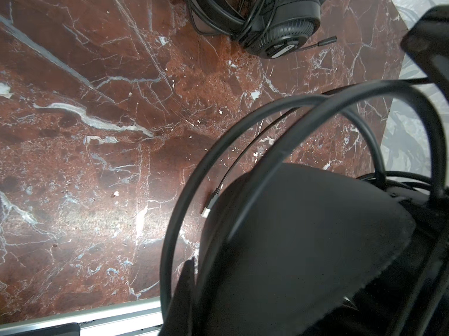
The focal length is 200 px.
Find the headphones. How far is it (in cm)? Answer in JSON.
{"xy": [281, 21], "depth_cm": 23.8}
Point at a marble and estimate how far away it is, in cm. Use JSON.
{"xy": [80, 98], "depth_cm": 22.2}
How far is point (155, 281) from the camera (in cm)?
30.4
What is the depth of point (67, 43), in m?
0.209
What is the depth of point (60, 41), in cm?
20.6
